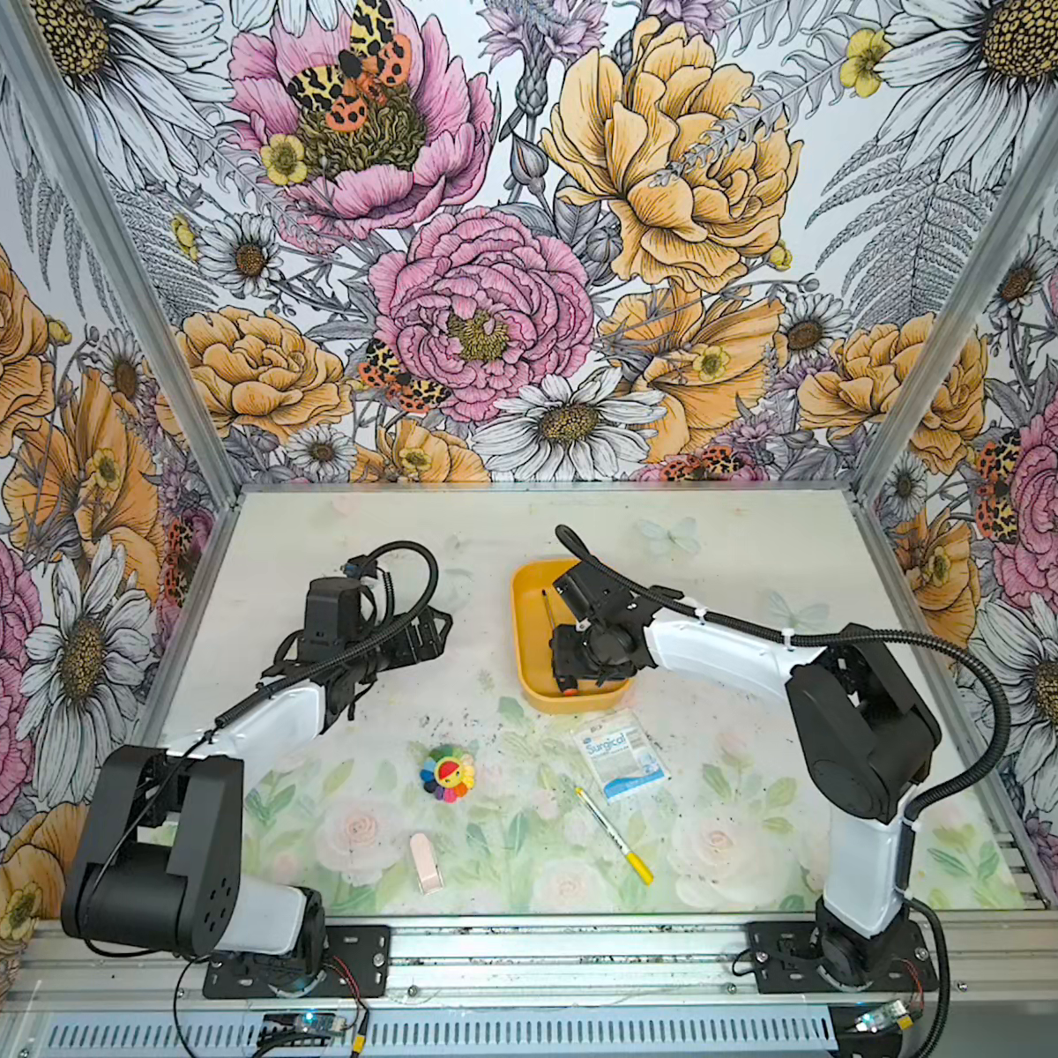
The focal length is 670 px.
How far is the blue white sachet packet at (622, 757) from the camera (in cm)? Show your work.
Physical size ~ 9.8 cm
Edges: (606, 723), (639, 791)
Size in pixels = sqrt((639 - 606)**2 + (791 - 723)**2) = 76 px
Distance = focal length * physical size / size in pixels = 670 * 9.8 / 76 = 86.4 cm
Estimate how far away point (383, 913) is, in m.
0.788
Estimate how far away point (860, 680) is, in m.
0.567
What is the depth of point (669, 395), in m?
1.127
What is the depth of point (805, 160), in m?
0.851
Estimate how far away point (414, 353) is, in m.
1.066
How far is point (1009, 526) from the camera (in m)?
0.925
